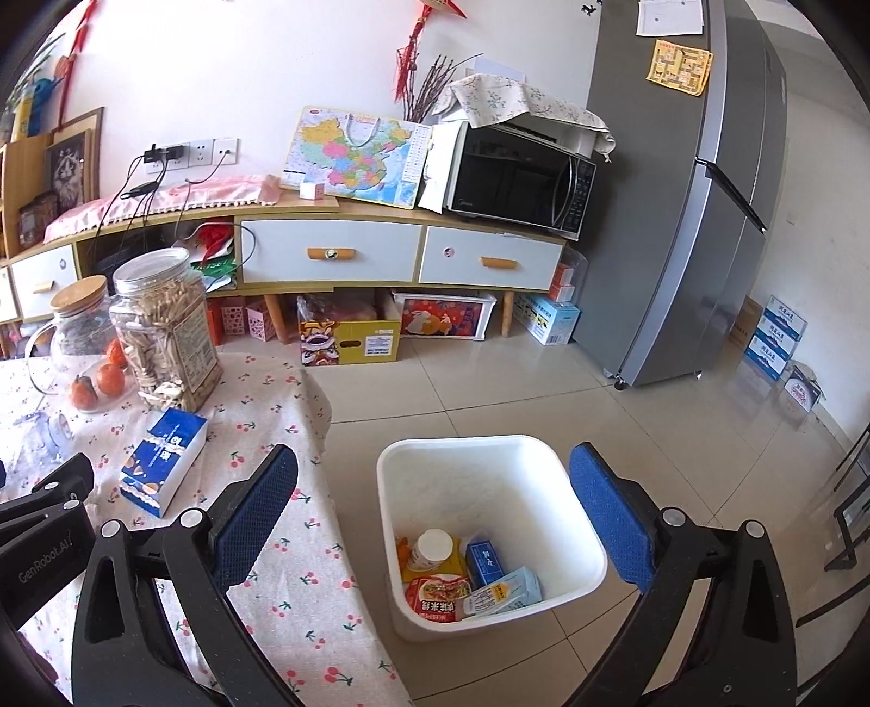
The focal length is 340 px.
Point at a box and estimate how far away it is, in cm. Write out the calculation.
Position in the image: (548, 320)
Edge pixels: (537, 339), (550, 299)
Size in pixels = √((550 − 537)² + (339 − 299)²) = 42 px
Real size ≈ 15.9 cm
Distance from the camera = focal length × real size ÷ size in pixels = 340 × 15.9 ÷ 42 = 128.7 cm
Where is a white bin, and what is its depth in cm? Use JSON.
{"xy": [505, 489], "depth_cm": 45.4}
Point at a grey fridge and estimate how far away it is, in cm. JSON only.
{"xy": [681, 207], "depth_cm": 73.2}
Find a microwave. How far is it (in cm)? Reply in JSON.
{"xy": [511, 175], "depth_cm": 79.6}
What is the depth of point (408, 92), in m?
0.799
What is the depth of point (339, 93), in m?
0.770
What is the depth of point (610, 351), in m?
1.081
